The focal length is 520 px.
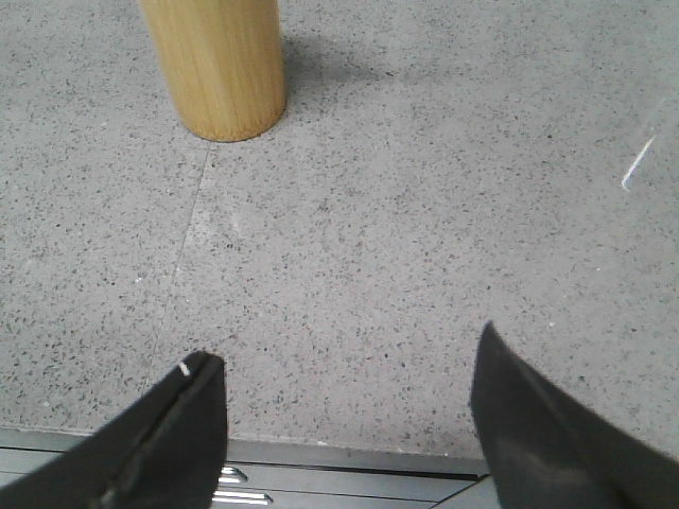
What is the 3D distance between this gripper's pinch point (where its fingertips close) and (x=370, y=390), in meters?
0.168

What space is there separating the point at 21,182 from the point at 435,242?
274 millimetres

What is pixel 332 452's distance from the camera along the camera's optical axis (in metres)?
0.267

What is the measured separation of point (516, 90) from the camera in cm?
39.4

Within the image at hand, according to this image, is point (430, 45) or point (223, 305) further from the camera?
point (430, 45)

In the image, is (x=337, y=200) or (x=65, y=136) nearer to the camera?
(x=337, y=200)

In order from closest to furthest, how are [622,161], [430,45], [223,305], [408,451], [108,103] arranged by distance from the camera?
[408,451] < [223,305] < [622,161] < [108,103] < [430,45]

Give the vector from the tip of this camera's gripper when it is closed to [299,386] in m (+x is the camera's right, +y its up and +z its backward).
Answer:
(-0.022, -0.045, -0.162)

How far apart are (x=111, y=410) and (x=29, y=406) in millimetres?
44

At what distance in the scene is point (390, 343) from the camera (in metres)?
0.291

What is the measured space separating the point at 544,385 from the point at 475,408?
2.5cm

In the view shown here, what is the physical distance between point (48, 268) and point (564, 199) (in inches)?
12.79

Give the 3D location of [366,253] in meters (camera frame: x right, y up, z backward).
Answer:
(0.019, -0.007, -0.321)

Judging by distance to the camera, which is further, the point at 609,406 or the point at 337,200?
the point at 337,200

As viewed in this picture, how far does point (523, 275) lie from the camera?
1.025 ft

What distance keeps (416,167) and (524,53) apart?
0.148m

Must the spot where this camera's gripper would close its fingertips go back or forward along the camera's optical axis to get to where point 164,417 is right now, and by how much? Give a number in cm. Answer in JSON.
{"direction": "back", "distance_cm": 3.2}

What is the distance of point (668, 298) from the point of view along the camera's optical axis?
0.997 ft

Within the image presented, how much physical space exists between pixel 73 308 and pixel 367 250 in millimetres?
174

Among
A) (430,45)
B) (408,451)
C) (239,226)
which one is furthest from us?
(430,45)

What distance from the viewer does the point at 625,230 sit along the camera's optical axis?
0.328 meters

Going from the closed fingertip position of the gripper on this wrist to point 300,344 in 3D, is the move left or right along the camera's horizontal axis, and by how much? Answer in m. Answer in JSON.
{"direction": "left", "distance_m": 0.023}

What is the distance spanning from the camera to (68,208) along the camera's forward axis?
0.339 meters

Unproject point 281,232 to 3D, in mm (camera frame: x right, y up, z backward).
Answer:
(-34, 6, -329)

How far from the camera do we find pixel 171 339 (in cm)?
29.2

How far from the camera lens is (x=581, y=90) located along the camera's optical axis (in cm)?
39.4

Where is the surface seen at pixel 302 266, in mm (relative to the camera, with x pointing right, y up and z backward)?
(-20, -15, -316)
